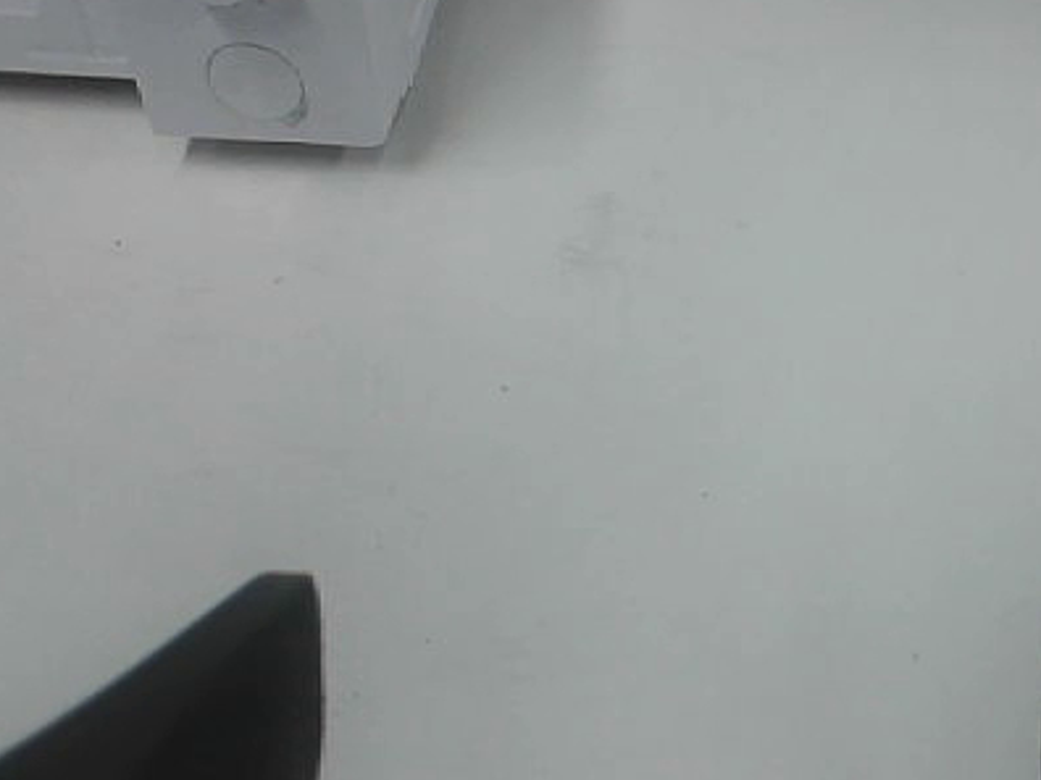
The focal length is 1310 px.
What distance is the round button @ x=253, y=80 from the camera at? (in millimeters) about 502 mm
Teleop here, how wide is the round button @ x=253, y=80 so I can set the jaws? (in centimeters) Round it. about 3 cm
